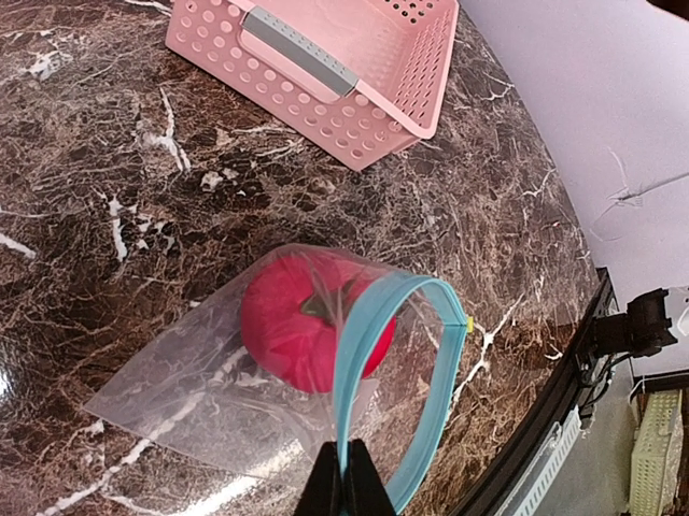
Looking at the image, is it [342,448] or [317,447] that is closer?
[342,448]

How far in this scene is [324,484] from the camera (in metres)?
0.069

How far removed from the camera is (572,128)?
1.890 feet

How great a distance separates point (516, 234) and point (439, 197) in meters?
0.144

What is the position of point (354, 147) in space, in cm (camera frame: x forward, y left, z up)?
(27.0, -1.5, 8.4)

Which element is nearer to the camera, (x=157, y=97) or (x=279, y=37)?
(x=279, y=37)

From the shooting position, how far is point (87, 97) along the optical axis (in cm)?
19.4

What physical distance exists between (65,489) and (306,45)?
0.944 ft

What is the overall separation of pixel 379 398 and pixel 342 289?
0.404 ft

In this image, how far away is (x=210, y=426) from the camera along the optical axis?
19.1 centimetres

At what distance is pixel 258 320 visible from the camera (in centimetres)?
17.9

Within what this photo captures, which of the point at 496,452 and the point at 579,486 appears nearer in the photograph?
the point at 496,452

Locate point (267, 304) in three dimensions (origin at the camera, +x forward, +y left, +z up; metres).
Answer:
(0.180, 0.034, -0.023)

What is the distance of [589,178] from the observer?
59.2 centimetres

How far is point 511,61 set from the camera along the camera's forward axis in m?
0.594

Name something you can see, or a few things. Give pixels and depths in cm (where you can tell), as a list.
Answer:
- red toy food [296, 323]: 17.1 cm
- clear plastic bag [205, 397]

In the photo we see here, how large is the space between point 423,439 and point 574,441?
433mm

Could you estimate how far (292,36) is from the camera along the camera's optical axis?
18.7 centimetres
